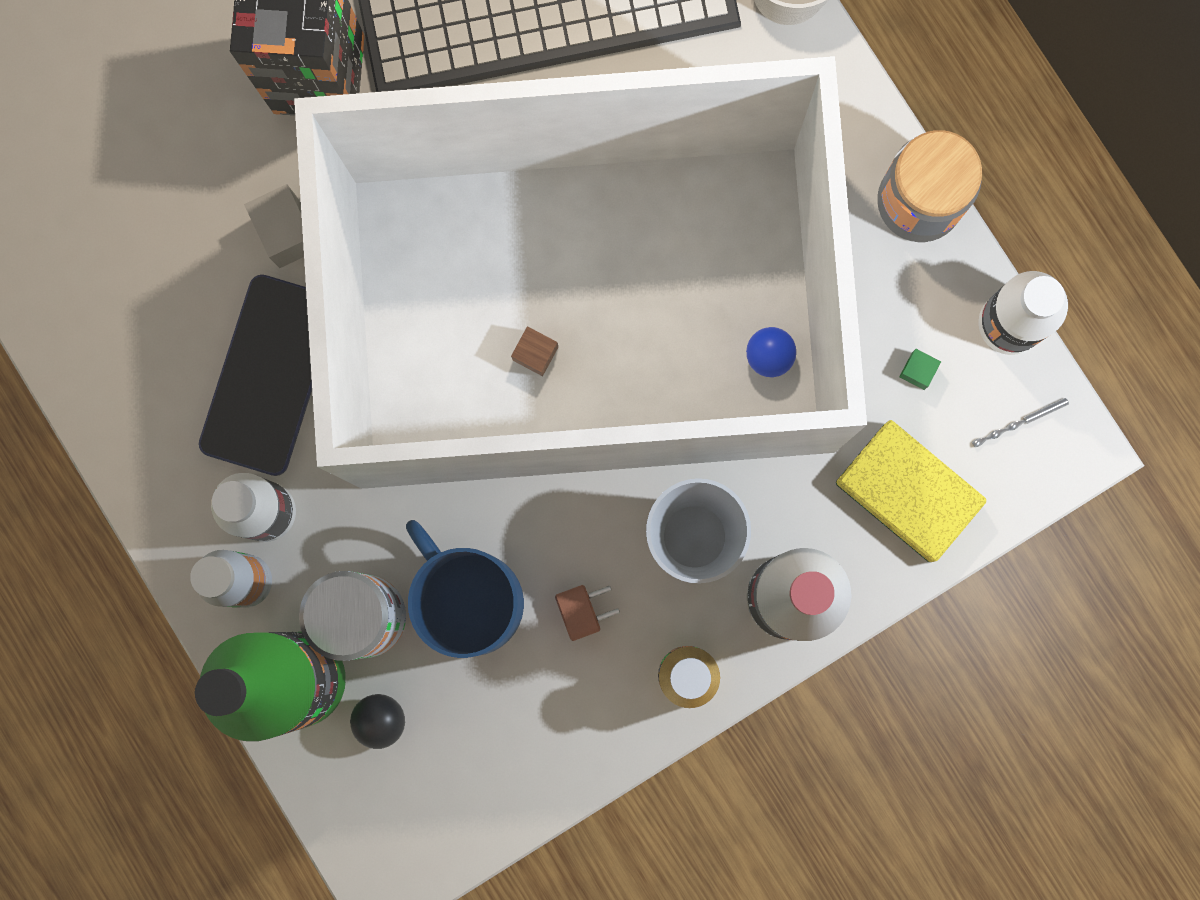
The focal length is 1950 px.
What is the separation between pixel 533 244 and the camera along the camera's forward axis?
1.578 m

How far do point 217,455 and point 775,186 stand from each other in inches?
19.62

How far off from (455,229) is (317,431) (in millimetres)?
295

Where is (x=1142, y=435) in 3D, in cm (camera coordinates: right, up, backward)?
(60.9, 1.6, -219.3)

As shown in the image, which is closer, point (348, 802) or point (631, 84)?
point (631, 84)

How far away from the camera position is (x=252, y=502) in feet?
4.707

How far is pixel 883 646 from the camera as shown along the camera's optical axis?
217.7 cm

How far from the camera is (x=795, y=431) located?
4.436 ft

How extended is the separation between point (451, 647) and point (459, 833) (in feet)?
0.480

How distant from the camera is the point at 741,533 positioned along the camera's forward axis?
4.848 feet

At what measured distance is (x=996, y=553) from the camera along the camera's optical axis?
155.3cm

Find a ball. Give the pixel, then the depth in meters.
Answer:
(771, 352), 1.528 meters

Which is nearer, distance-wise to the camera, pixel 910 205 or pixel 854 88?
pixel 910 205

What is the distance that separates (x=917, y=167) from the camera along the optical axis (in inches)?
58.08

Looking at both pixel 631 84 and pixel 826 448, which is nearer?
pixel 631 84

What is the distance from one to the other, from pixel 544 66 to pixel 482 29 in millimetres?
58

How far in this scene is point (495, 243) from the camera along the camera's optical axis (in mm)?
1579

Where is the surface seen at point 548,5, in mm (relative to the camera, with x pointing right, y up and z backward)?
(-42, 361, -1585)
